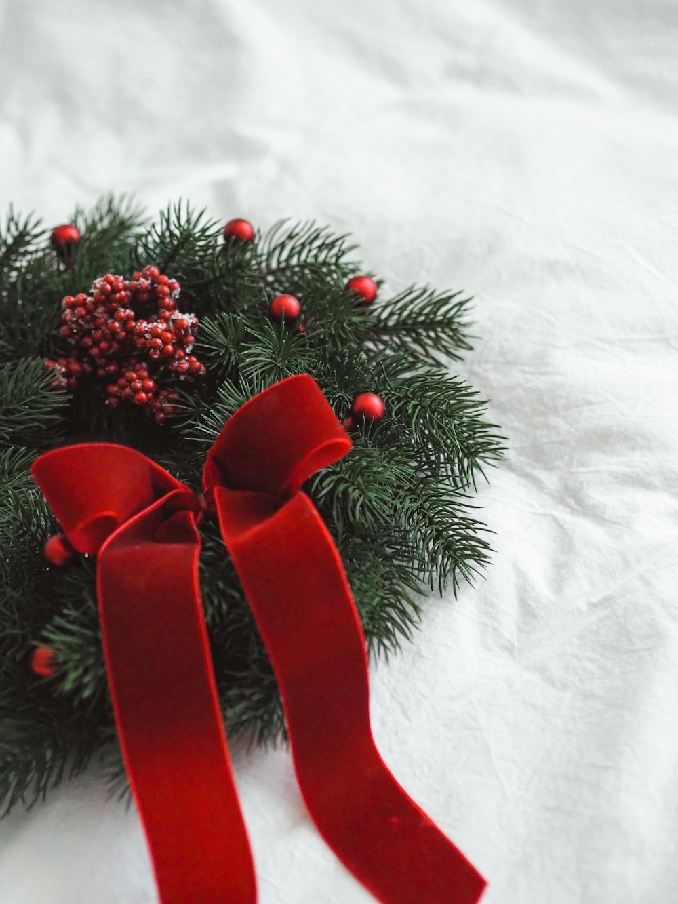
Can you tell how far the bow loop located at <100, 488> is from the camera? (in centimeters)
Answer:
approximately 48.9 centimeters
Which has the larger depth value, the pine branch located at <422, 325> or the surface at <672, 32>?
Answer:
the surface at <672, 32>
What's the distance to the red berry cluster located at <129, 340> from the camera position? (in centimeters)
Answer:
approximately 57.1 centimeters
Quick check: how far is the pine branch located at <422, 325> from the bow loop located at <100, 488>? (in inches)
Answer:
approximately 8.1 inches
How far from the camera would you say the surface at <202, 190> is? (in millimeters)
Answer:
approximately 789 millimeters
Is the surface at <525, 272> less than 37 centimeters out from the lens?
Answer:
no
